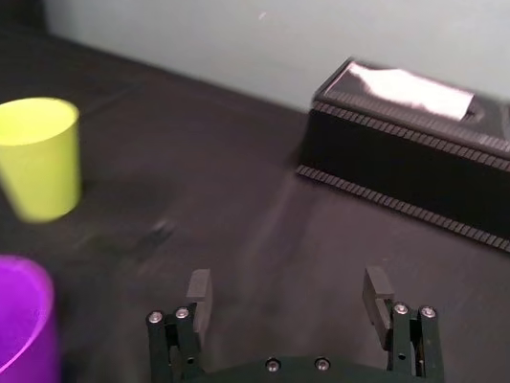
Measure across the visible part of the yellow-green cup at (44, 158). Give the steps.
Actual span ≈ 9.6 cm
Opposite edges: (12, 100), (73, 208)
Span in pixels = √((73 − 12)² + (208 − 100)²) = 124 px
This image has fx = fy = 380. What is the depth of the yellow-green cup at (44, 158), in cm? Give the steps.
Distance = focal length × actual span ÷ span in pixels = 380 × 9.6 ÷ 124 = 29.4 cm
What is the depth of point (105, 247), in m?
0.289
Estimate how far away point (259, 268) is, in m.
0.292
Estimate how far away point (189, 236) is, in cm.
31.1
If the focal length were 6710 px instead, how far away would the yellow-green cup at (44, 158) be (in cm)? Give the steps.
Distance = focal length × actual span ÷ span in pixels = 6710 × 9.6 ÷ 124 = 519.5 cm
